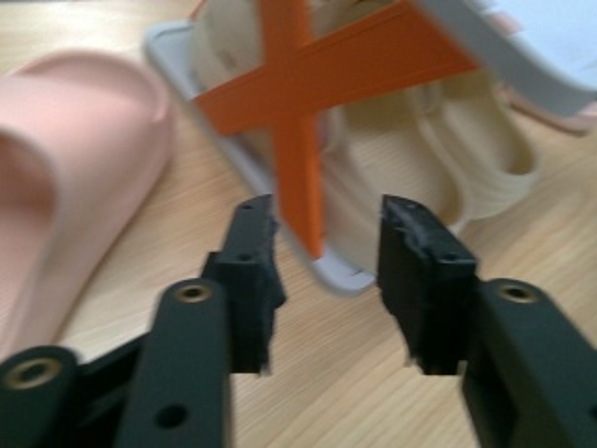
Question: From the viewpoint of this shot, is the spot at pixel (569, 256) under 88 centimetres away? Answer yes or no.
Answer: yes

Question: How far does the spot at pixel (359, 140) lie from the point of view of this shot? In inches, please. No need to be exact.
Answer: 11 inches

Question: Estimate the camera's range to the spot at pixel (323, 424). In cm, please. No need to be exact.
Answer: 21 centimetres

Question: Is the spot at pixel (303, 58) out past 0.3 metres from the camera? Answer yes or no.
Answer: no

